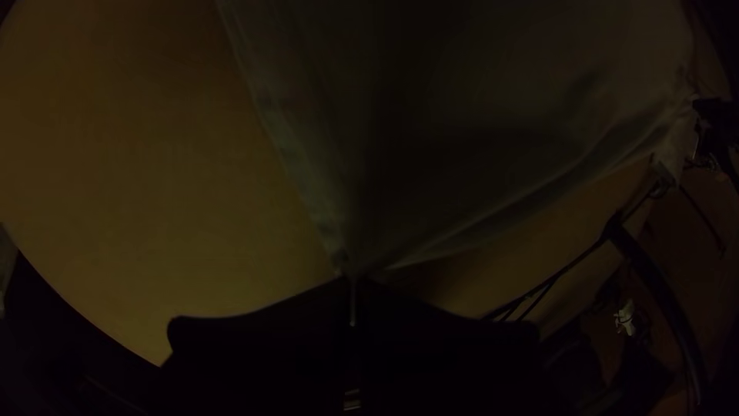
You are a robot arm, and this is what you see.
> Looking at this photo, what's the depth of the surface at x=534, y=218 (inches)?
6 inches
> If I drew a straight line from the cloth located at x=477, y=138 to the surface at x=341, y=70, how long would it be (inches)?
3 inches
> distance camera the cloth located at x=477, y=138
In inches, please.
4 inches
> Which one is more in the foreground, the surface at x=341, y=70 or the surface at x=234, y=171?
the surface at x=341, y=70
